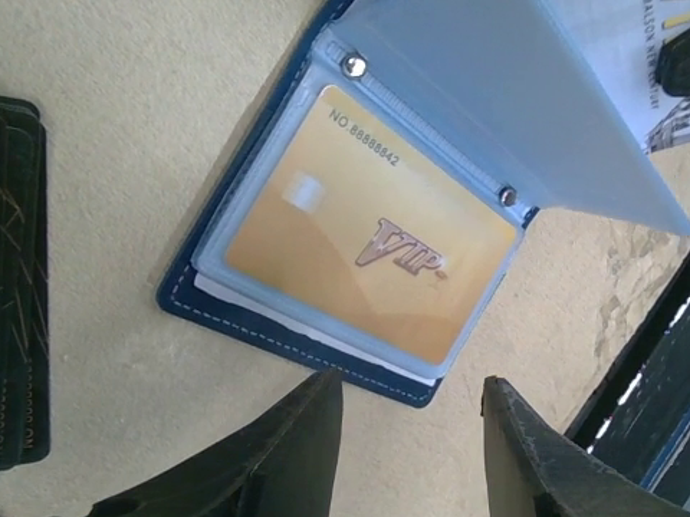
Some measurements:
**Question:** Any idea how far point [516, 297] is from point [111, 407] in meters? Round it. Reply in plain English.
**Answer:** It comes to 0.14 m.

**Question:** How far back from the lens is point [528, 435] in meters? Round it. Reply in plain English.
**Answer:** Depth: 0.10 m.

**Question:** Looking at this photo, is point [516, 297] farther from the camera than point [183, 260]?
**Answer:** yes

**Question:** Find the distance between point [436, 355] and point [194, 88]. Use meters. Round it. Reply in plain English.
**Answer:** About 0.11 m, straight-line.

**Question:** Range to point [623, 341] in meters? Round it. Reply in plain English.
**Answer:** It's about 0.27 m away.

**Question:** For this photo, is point [111, 407] or point [436, 355] closer to the camera? Reply in plain English.
**Answer:** Point [111, 407] sits closer.

**Question:** How far is point [183, 260] from point [623, 341] in meters? Round it. Reply in plain English.
**Answer:** Roughly 0.20 m.

